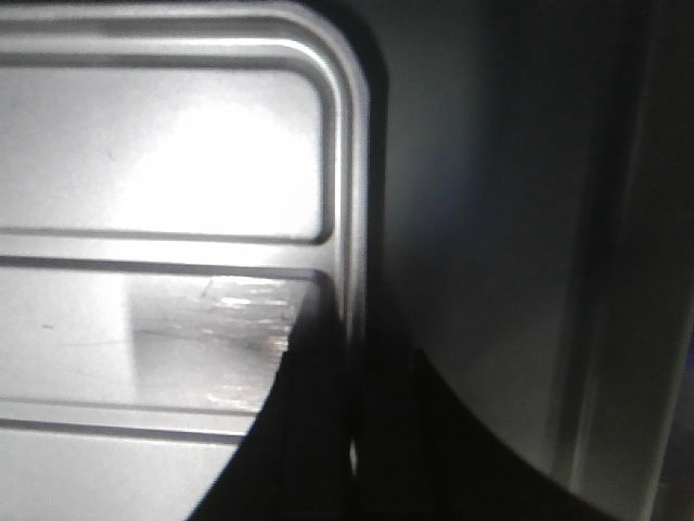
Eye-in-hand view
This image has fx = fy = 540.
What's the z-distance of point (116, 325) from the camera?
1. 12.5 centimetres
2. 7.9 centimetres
1
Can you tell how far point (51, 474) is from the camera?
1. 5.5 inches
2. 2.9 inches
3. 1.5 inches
1
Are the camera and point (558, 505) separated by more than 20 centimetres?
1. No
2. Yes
1
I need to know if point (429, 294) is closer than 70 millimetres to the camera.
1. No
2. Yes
1
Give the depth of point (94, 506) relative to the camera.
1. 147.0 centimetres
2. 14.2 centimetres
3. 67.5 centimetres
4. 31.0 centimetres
2
